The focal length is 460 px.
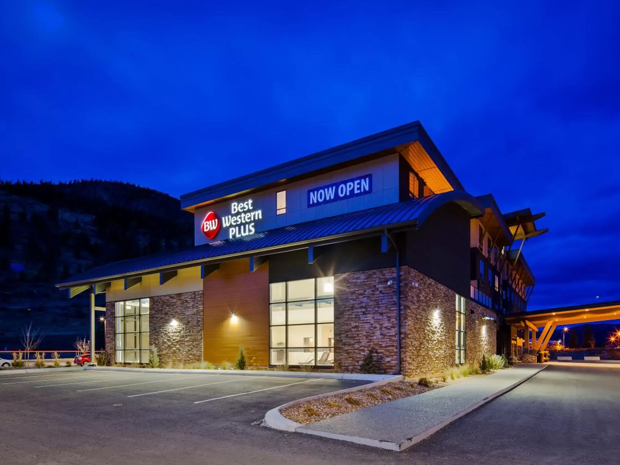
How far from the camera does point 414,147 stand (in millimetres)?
19482

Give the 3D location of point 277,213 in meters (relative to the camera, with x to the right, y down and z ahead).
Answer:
(-1.66, -0.98, 24.06)

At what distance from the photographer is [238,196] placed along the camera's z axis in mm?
26094

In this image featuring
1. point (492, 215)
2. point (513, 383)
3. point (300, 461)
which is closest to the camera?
point (300, 461)

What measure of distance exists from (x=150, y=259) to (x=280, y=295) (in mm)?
10902

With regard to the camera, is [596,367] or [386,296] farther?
[596,367]

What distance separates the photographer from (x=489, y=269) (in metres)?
35.5

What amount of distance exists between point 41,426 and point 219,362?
13.3 metres

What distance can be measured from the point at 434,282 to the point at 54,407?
1488cm

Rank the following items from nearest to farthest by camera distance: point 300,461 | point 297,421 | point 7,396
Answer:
1. point 300,461
2. point 297,421
3. point 7,396

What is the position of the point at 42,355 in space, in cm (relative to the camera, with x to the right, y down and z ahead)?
(-2004, 925, 3539)

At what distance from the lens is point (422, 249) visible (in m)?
19.0

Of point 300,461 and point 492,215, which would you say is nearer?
point 300,461

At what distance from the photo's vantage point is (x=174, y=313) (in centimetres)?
2536

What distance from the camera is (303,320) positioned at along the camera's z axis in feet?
65.1

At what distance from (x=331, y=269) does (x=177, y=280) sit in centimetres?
1047

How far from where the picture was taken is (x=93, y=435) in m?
8.49

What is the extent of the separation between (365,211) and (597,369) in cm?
2303

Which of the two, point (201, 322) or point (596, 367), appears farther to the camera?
point (596, 367)

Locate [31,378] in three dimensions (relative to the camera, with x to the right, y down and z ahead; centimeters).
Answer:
(-1197, 632, 2037)

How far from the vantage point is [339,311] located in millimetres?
18572

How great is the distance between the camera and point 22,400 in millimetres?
13400

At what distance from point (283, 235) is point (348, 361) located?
6141 millimetres
